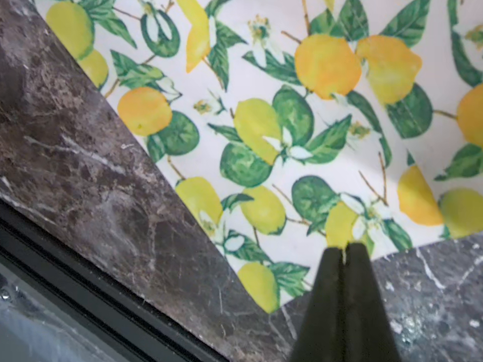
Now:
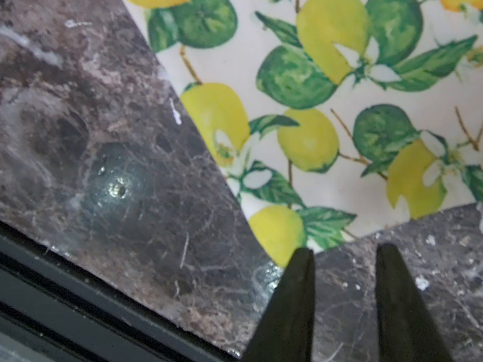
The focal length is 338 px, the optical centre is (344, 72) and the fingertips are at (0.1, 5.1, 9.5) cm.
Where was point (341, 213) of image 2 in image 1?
[298, 267]
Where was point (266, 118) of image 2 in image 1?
[231, 196]
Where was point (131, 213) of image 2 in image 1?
[183, 271]
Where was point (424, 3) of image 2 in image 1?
[307, 97]
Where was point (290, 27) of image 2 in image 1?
[231, 129]
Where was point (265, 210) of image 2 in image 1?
[245, 267]
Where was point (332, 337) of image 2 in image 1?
out of view
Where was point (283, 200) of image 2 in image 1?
[256, 258]
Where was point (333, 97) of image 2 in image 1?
[271, 175]
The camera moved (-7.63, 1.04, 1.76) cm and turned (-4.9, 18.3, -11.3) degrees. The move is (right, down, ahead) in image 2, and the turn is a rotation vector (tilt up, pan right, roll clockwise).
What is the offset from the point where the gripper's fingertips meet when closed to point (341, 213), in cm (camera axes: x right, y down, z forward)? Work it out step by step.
Match in image 1: (298, 267)
Lens distortion: small
Corrected for the turn = (298, 267) rotated by (4.9, -18.3, 11.3) degrees = (145, 226)
Disparity in x = 145 - 341 = -196 px
Pixels from centre = 145 - 344 = -199 px
Depth = (focal length * move right - pixels from centre * move ahead) / disparity = (338 * (-7.63) - (-199) * 1.76) / (-196) = (-2578.94 - (-350.24)) / (-196) = -2228.7 / (-196) = 11.4 cm
Right of the camera: about -0.1 cm
Down from the camera: about 4.5 cm
From the fingertips = (right, down, depth) - fingertips = (-0.1, 4.5, 11.4) - (0.1, 5.1, 9.5) = (-0.2, -0.6, 1.9) cm
Between the fingers? no
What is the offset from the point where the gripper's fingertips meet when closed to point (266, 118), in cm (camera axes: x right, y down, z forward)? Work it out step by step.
Match in image 1: (231, 196)
Lens distortion: small
Corrected for the turn = (231, 196) rotated by (4.9, -18.3, 11.3) degrees = (72, 145)
Disparity in x = 72 - 266 = -194 px
Pixels from centre = 72 - 344 = -272 px
Depth = (focal length * move right - pixels from centre * move ahead) / disparity = (338 * (-7.63) - (-272) * 1.76) / (-194) = (-2578.94 - (-478.72)) / (-194) = -2100.22 / (-194) = 10.8 cm
Right of the camera = (x - centre x) * depth / focal length = (266 - 344) * 10.8 / 338 = -2.5 cm
Down from the camera = (y - centre y) * depth / focal length = (118 - 72) * 10.8 / 338 = 1.5 cm
From the fingertips = (right, down, depth) - fingertips = (-2.5, 1.5, 10.8) - (0.1, 5.1, 9.5) = (-2.6, -3.6, 1.3) cm
Between the fingers? no
